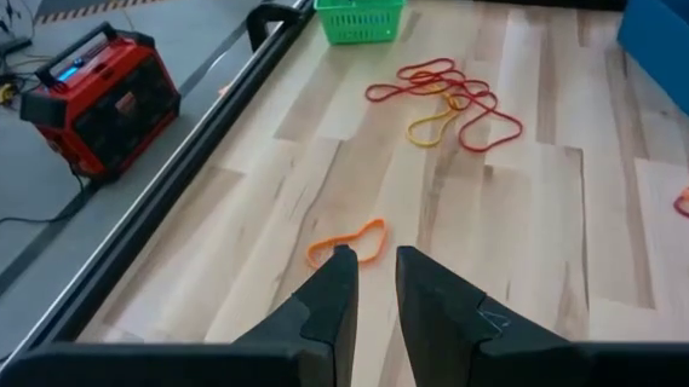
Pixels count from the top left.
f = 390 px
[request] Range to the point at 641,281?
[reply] It's roughly 29.2 cm from the lens.
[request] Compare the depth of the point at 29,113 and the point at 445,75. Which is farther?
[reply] The point at 29,113, I'd say.
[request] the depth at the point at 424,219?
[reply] Depth: 34.1 cm.
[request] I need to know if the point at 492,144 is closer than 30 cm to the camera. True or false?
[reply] False
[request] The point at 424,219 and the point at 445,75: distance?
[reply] It's about 21.0 cm.
